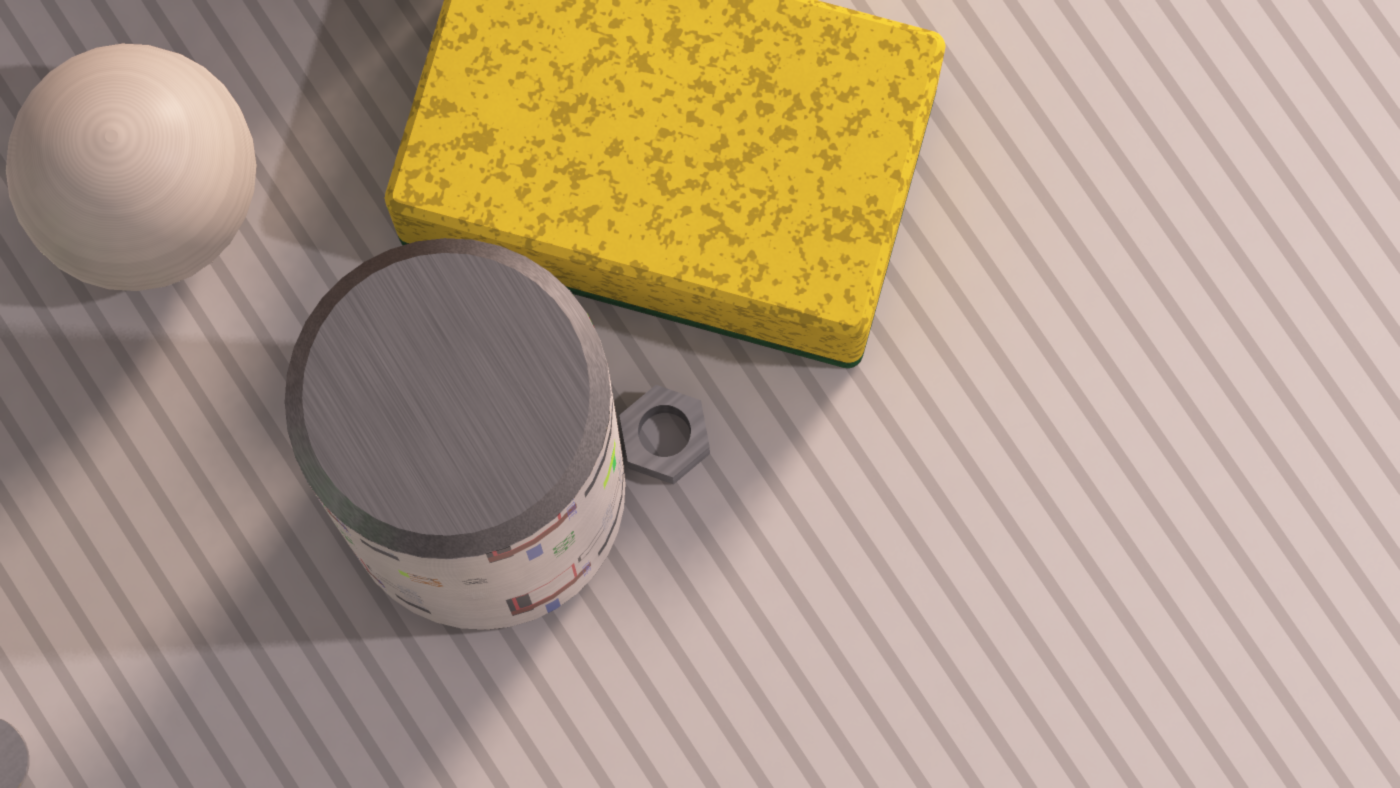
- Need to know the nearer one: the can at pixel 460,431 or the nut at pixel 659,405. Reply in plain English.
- The can is closest.
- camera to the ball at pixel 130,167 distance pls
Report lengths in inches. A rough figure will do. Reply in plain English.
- Around 33 inches.
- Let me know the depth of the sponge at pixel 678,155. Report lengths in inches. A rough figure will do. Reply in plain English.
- Roughly 33 inches.
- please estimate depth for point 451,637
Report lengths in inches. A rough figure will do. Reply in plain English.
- Around 34 inches.
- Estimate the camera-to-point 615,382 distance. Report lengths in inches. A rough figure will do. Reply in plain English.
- About 34 inches from the camera.
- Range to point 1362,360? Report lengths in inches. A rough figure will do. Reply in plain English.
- Estimated at 34 inches.
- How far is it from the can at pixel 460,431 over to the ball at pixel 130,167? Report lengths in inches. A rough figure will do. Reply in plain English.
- Around 5 inches.
